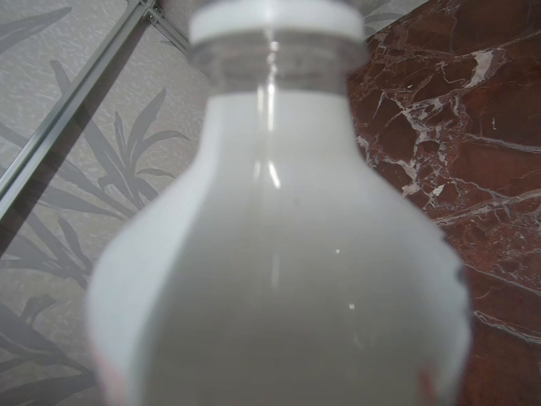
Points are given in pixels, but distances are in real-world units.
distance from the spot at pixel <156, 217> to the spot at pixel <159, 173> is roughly 644 mm
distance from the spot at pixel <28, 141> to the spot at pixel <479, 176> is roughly 722 mm
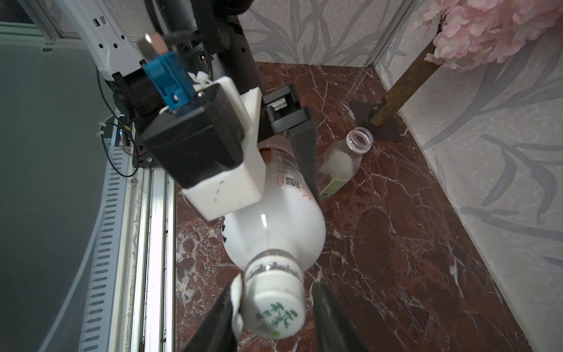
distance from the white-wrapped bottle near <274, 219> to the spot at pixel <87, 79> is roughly 643 mm
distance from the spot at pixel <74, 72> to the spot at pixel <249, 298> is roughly 697 mm
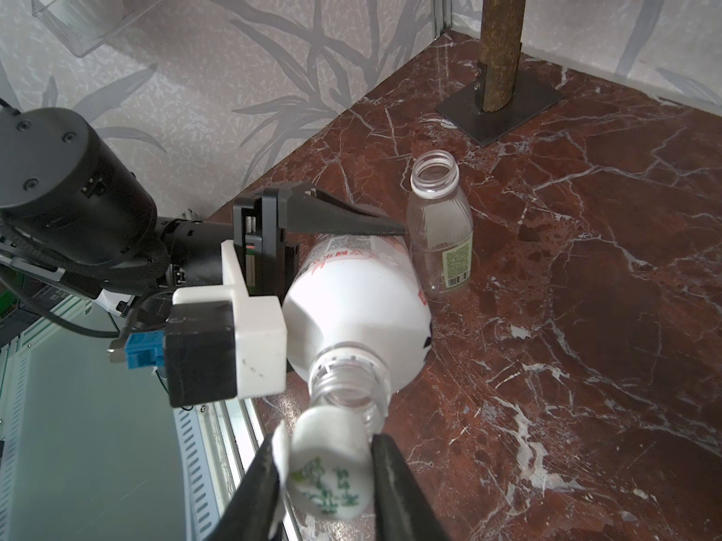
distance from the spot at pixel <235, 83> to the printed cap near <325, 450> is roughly 690 mm
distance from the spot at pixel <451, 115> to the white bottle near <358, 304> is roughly 548 mm
